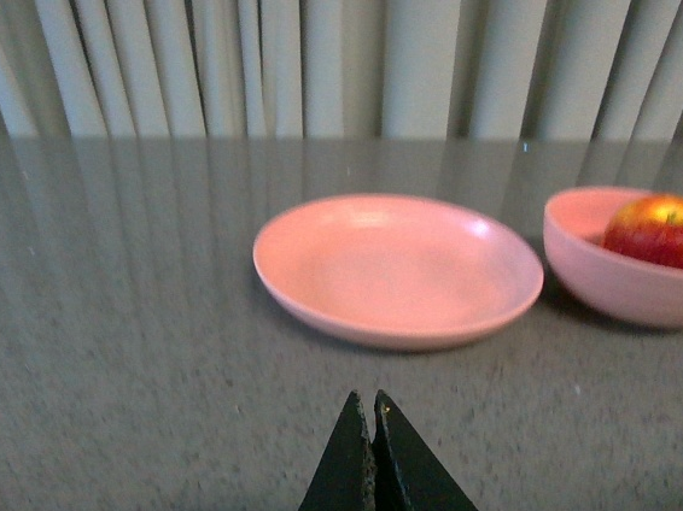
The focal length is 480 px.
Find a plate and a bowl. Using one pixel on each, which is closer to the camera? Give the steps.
Plate: at (397, 268), depth ≈ 35.9 cm
Bowl: at (624, 282), depth ≈ 26.6 cm
Comparison: 26.6 < 35.9
Closer: bowl
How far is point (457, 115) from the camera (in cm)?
72.0
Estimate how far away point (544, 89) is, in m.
0.693
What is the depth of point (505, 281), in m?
0.331
